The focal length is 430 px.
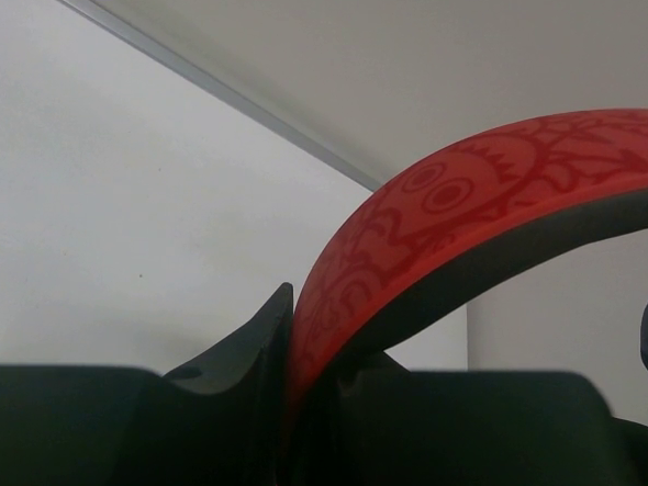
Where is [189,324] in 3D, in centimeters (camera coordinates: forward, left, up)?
(49.8, 15.5, -9.4)

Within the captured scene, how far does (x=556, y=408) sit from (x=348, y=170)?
0.737 metres

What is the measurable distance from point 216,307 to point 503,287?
65.0cm

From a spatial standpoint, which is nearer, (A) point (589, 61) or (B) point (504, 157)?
(B) point (504, 157)

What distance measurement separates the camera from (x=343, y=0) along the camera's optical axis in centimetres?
46.6

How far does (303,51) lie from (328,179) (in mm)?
224

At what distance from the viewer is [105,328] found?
17.17 inches

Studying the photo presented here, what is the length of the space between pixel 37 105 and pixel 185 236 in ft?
0.656

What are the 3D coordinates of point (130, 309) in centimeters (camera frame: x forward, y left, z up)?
(45.7, 20.6, -7.1)

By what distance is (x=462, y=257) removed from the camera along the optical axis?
0.072 meters

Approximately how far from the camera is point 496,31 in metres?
0.476

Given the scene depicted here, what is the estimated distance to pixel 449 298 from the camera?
79 mm

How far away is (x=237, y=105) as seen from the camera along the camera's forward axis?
0.615 m

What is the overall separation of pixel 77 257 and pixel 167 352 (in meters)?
0.138

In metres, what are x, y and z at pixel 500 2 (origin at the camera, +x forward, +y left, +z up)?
(0.443, -0.183, 0.250)

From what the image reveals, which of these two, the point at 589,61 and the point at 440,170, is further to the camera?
the point at 589,61

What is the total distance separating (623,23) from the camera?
44.8 cm

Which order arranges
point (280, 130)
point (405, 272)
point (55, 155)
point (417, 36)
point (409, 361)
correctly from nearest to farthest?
point (405, 272) < point (55, 155) < point (417, 36) < point (280, 130) < point (409, 361)

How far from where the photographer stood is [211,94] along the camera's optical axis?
587 millimetres

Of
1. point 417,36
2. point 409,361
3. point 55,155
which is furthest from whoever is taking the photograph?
point 409,361

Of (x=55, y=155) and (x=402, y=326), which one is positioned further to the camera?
(x=55, y=155)

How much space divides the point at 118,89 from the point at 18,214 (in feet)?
0.608

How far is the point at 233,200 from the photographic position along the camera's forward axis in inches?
22.71
